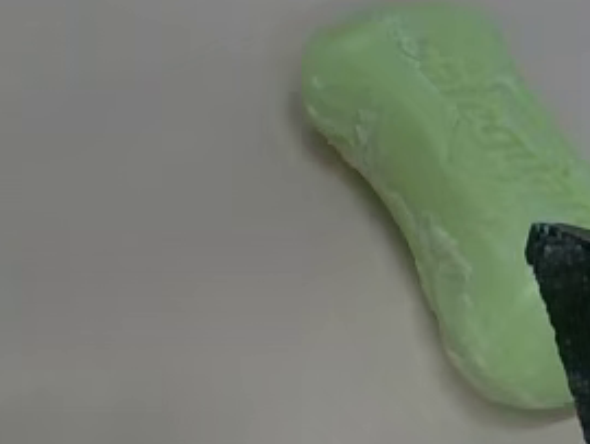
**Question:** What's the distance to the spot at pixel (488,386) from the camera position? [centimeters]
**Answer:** 15.1 cm

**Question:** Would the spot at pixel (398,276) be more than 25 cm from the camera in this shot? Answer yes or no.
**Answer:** No

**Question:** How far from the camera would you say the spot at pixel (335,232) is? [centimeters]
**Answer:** 18.0 cm

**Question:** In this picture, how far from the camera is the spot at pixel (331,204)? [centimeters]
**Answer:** 18.5 cm

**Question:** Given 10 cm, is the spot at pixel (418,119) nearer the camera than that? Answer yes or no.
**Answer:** No

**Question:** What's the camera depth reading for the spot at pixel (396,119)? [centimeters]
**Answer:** 17.9 cm

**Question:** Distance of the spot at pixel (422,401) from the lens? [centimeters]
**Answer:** 15.8 cm

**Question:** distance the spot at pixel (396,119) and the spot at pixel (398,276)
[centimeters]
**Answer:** 3.2 cm

